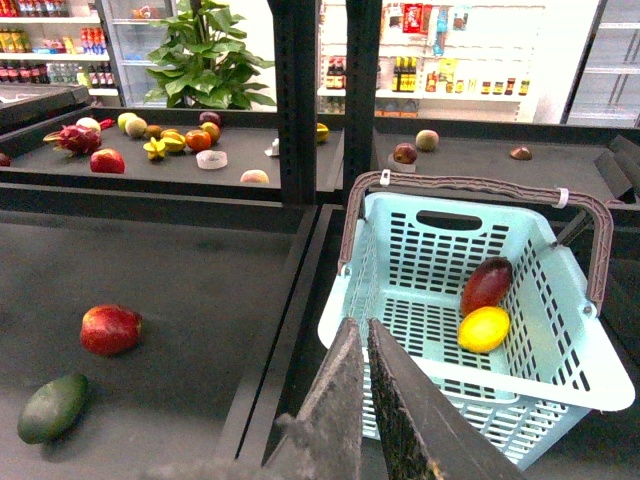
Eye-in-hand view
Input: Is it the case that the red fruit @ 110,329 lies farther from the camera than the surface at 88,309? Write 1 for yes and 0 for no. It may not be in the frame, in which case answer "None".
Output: 0
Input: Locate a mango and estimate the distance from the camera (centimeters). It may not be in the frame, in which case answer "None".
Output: 487,284, 64.0 cm
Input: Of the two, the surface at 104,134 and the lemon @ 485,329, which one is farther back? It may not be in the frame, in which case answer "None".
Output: the surface at 104,134
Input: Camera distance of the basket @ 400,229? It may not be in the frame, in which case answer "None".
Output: The basket @ 400,229 sits about 69.4 cm away.
